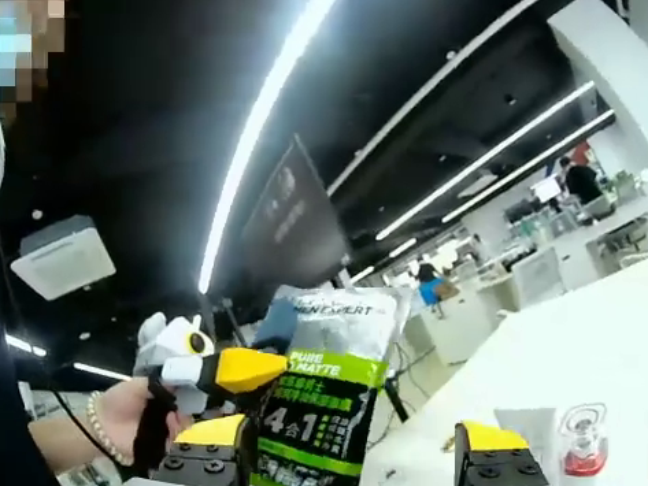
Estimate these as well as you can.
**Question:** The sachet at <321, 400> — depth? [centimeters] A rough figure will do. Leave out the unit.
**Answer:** 14

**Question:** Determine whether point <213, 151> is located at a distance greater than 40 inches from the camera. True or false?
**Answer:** true

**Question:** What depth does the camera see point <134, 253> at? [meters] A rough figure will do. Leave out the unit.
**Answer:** 2.97

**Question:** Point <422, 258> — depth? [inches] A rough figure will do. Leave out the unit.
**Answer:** 221

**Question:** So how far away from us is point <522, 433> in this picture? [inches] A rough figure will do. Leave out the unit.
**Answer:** 6

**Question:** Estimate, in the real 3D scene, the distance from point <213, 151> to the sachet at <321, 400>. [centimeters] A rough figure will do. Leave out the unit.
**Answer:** 268

